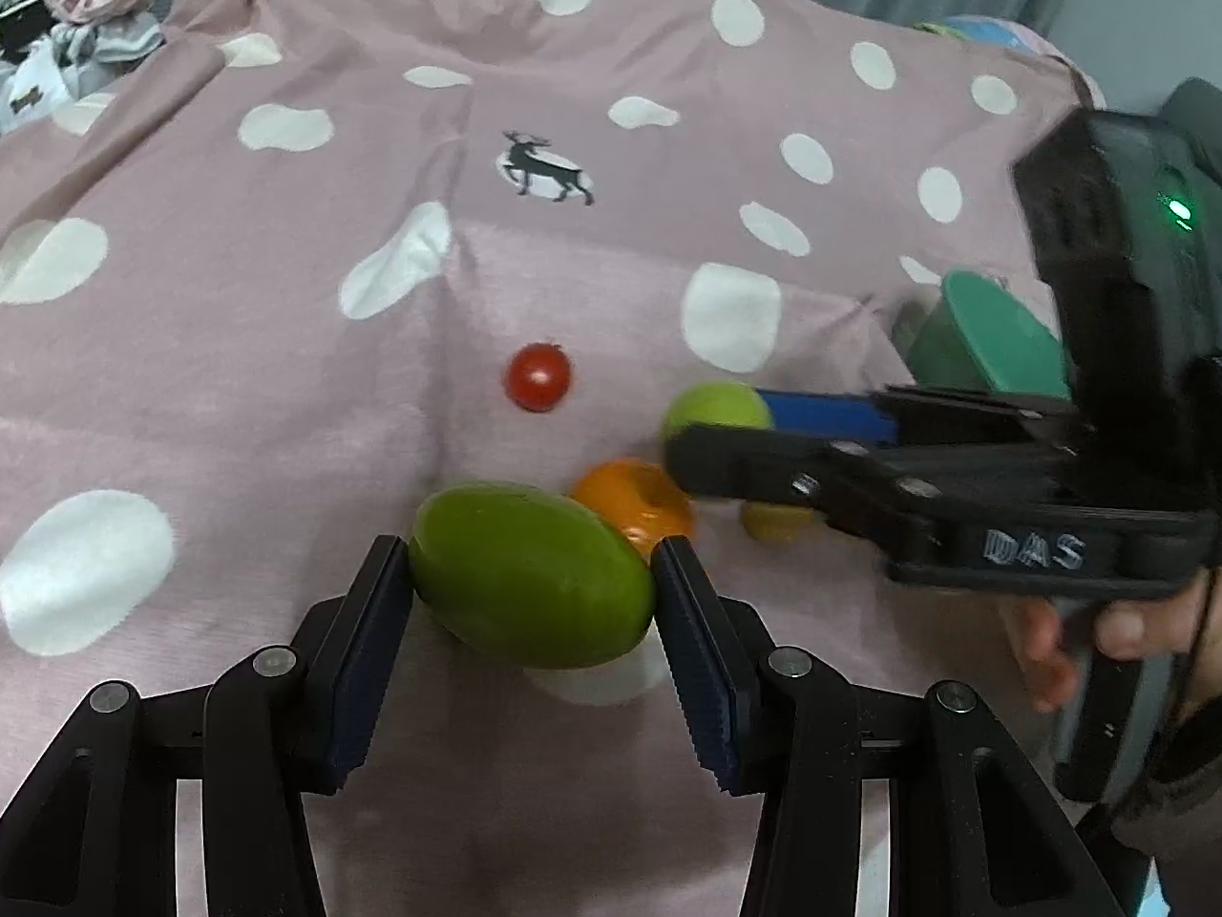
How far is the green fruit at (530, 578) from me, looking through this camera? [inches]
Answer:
3.9 in
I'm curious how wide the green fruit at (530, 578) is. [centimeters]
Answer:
3.2 cm
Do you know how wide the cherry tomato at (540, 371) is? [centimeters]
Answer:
2.7 cm
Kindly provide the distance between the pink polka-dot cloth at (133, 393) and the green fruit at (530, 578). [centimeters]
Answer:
18.9 cm
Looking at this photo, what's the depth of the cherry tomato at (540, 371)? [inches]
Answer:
9.4 in
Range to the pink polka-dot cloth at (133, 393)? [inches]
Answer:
7.7 in
